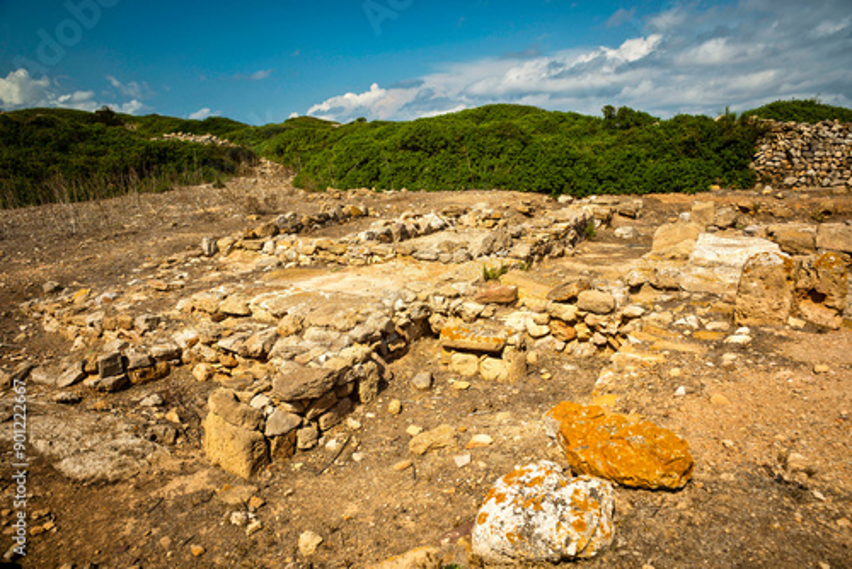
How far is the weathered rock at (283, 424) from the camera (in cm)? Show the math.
Opposite edges: (265, 422), (301, 422)
Actual size ≈ 35.5 cm
Apparent size = 301 - 265 = 36 px
Focal length ≈ 420 px
Distance from the camera = focal length * actual size / apparent size = 420 * 35.5 / 36 = 414.2 cm
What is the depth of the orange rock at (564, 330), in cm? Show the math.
Opposite edges: (549, 326), (576, 336)
Actual size ≈ 39.2 cm
Apparent size = sqrt((576 - 549)^2 + (336 - 326)^2) = 29 px
Distance from the camera = focal length * actual size / apparent size = 420 * 39.2 / 29 = 567.7 cm
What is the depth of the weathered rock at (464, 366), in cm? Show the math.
Opposite edges: (449, 364), (479, 364)
Actual size ≈ 38.3 cm
Apparent size = 479 - 449 = 30 px
Distance from the camera = focal length * actual size / apparent size = 420 * 38.3 / 30 = 536.2 cm
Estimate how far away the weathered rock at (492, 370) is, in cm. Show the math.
Opposite edges: (479, 369), (507, 369)
Actual size ≈ 34.9 cm
Apparent size = 507 - 479 = 28 px
Distance from the camera = focal length * actual size / apparent size = 420 * 34.9 / 28 = 523.5 cm
